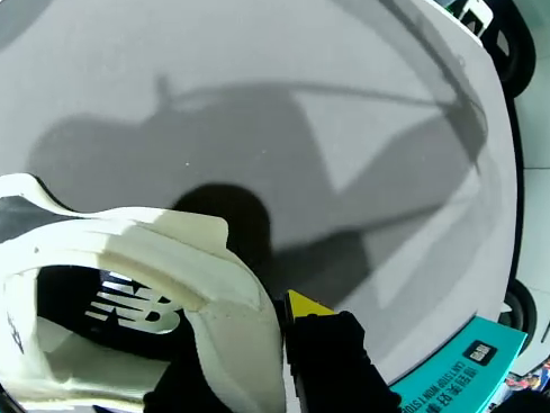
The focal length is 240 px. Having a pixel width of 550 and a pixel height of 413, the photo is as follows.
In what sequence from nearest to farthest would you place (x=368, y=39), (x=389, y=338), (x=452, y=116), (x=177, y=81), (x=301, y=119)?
(x=177, y=81) → (x=301, y=119) → (x=368, y=39) → (x=389, y=338) → (x=452, y=116)

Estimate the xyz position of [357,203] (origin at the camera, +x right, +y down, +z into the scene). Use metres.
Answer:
(0.069, -0.003, 0.193)

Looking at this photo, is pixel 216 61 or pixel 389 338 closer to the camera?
pixel 216 61

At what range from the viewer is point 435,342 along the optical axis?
0.265 metres

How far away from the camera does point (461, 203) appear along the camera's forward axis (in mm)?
256

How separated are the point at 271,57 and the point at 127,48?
11.7cm

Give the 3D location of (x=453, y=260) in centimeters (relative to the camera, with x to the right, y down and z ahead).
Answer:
(24.8, 7.6, 25.6)

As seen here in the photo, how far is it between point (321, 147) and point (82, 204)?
184 mm

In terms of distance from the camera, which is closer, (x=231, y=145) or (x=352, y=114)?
(x=231, y=145)

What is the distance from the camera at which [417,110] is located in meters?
0.219

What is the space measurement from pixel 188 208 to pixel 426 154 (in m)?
0.246

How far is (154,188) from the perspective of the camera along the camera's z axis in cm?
14.3

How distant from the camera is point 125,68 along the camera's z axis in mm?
129

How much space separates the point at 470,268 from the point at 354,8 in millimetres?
410

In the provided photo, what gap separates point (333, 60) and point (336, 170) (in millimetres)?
103

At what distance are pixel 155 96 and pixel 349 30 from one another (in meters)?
0.196

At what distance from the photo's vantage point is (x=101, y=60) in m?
0.121

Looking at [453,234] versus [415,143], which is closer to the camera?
[415,143]

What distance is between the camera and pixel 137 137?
137 mm

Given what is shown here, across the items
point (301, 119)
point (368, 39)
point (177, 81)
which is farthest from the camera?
point (368, 39)

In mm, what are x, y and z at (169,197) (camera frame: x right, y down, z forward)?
(-70, -6, 147)

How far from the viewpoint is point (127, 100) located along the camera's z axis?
13.2 centimetres

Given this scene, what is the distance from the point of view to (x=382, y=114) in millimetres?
201
